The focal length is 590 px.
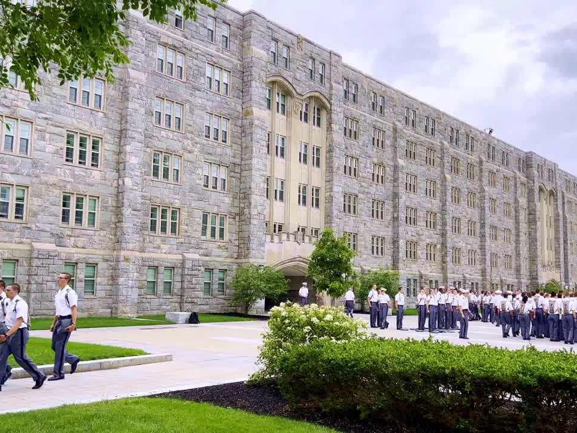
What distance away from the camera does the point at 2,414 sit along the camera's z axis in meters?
7.90

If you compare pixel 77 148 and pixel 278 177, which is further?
pixel 278 177

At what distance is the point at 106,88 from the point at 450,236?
35.2 metres

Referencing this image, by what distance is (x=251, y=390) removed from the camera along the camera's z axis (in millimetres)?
9740

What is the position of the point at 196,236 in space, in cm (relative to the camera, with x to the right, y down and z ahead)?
(-510, 112, 3324)

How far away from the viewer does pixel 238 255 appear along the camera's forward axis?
1391 inches

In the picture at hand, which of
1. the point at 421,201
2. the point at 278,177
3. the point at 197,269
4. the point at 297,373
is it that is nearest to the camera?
the point at 297,373

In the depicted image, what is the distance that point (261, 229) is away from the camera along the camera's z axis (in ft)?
117

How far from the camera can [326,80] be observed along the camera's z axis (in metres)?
42.1

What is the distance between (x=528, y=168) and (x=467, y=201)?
53.4ft

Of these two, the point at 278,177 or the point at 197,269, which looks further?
the point at 278,177

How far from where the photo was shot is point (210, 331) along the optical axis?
2335cm

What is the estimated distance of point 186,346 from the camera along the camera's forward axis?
57.9 feet

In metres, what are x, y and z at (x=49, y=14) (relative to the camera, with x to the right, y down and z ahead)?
(-2.98, -2.53, 7.52)

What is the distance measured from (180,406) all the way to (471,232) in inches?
2114

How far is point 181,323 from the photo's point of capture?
88.0 feet

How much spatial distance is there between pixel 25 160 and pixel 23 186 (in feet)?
3.77

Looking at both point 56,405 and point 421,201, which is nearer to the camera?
point 56,405

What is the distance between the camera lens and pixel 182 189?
3270 centimetres

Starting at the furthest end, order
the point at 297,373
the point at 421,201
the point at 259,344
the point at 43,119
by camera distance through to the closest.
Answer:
the point at 421,201
the point at 43,119
the point at 259,344
the point at 297,373

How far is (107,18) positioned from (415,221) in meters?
45.0

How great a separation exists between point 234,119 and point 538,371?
3100 centimetres

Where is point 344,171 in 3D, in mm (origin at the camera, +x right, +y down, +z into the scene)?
(4131, -3363, 43815)
